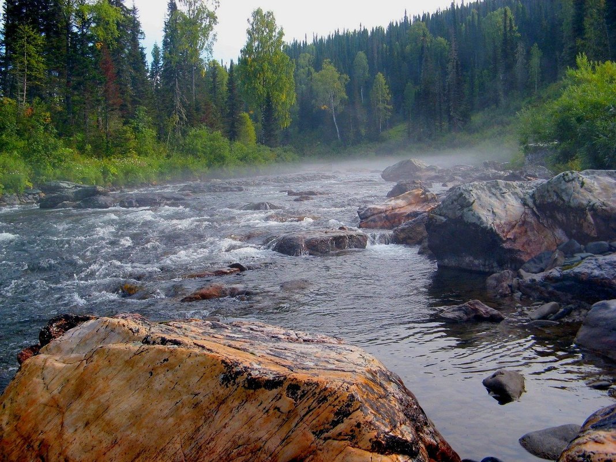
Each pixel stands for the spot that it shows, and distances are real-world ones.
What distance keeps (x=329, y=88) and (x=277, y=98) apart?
23.4 meters

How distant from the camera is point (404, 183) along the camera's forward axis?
1038 inches

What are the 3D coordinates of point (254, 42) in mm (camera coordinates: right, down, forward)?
(-6198, -21678, 56188)

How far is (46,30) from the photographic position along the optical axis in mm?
42625

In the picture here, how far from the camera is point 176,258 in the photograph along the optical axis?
47.4 feet

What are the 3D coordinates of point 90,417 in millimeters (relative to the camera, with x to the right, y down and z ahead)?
(-1620, 1390, 3637)

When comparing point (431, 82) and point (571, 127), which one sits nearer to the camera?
point (571, 127)

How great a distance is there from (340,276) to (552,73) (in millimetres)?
73493

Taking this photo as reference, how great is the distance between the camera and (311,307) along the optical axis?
9.86 m

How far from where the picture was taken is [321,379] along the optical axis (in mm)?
3479

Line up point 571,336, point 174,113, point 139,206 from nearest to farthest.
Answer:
point 571,336
point 139,206
point 174,113

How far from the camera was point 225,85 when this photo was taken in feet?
246

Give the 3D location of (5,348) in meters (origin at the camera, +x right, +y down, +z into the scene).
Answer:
(-4.79, 1.86, 7.73)

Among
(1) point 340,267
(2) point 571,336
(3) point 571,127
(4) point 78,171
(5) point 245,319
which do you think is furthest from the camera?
(4) point 78,171

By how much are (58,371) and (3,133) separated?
33.8 m

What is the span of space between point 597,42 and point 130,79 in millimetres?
51712

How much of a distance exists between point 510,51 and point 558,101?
5680 cm

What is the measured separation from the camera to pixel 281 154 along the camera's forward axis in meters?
57.6

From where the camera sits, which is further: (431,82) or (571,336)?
(431,82)

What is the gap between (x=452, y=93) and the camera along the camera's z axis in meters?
73.5

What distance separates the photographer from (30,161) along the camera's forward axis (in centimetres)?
3058

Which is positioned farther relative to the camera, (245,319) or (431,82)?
(431,82)

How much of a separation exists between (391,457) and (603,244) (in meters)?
9.41
